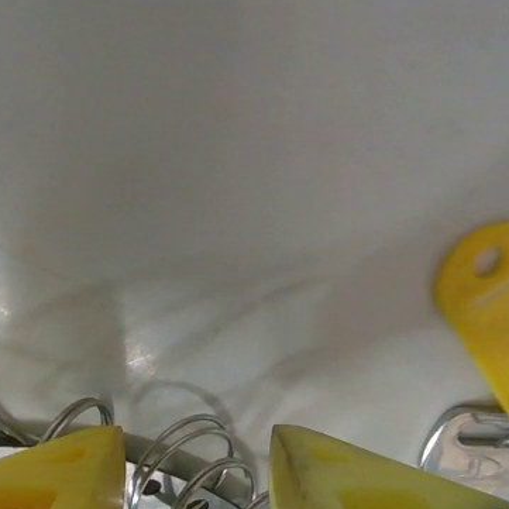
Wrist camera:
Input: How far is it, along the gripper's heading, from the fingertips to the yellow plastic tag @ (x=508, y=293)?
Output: 0.6 in
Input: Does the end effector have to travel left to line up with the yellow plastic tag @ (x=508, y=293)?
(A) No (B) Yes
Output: A
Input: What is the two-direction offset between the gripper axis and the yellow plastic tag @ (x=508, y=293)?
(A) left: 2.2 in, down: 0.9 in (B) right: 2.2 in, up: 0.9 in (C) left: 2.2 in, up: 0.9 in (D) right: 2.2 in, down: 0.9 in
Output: B
